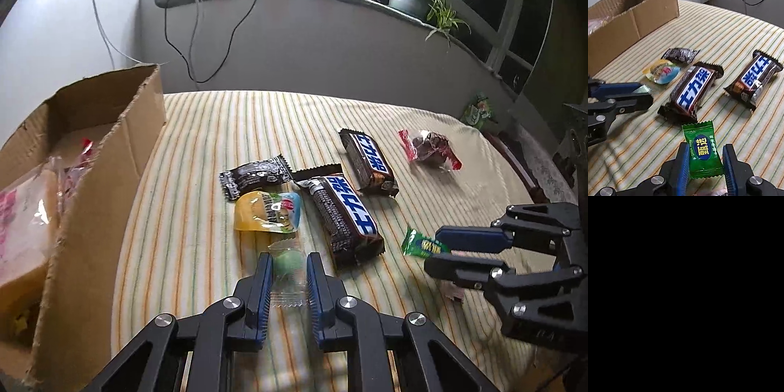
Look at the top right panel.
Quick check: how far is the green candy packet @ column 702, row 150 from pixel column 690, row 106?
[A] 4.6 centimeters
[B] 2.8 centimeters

A

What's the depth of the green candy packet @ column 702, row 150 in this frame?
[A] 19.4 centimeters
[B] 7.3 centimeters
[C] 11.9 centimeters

C

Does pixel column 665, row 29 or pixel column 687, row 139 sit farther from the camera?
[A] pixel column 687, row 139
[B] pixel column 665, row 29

B

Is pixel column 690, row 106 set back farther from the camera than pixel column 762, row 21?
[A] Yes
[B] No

B

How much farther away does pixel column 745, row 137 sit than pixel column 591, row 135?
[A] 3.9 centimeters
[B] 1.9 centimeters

A

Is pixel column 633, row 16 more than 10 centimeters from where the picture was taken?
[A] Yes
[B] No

A

